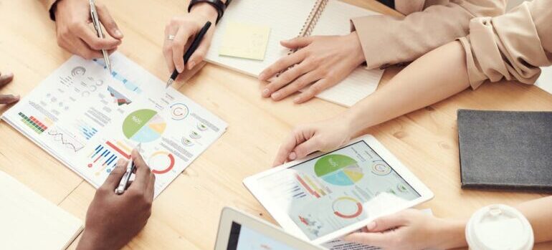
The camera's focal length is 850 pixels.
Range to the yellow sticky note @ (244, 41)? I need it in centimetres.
146.0 centimetres
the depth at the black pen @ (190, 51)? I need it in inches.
56.0 inches
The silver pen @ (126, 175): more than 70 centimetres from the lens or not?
yep
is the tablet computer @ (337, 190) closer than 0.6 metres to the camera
nope
